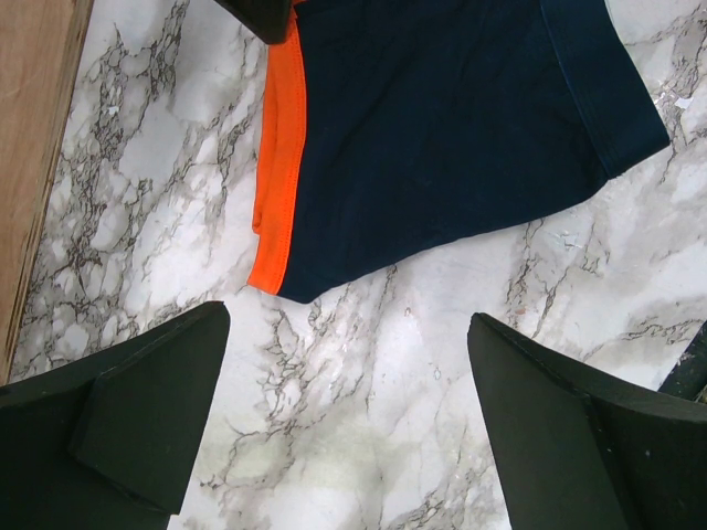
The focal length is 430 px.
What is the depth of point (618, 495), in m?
0.062
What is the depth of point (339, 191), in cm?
26.0
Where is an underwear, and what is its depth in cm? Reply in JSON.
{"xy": [428, 124], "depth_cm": 25.4}
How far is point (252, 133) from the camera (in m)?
0.286
